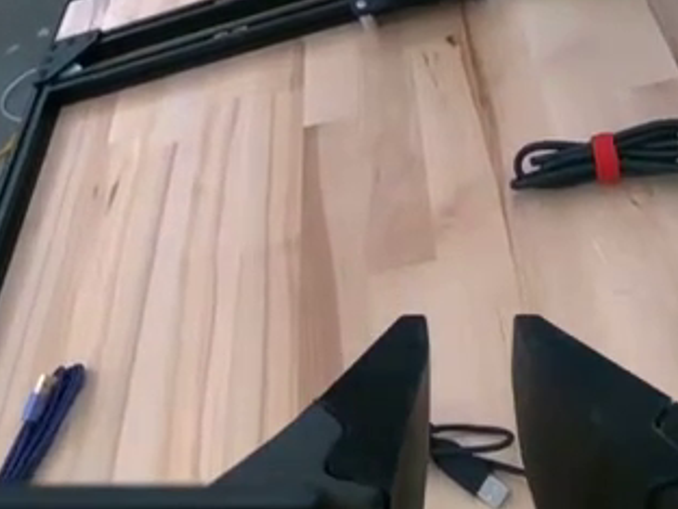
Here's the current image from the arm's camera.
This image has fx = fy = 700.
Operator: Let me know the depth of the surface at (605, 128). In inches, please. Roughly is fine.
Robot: 18 inches
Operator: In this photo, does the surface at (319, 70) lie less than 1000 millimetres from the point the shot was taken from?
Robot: yes
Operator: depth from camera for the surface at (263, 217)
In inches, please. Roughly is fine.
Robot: 20 inches
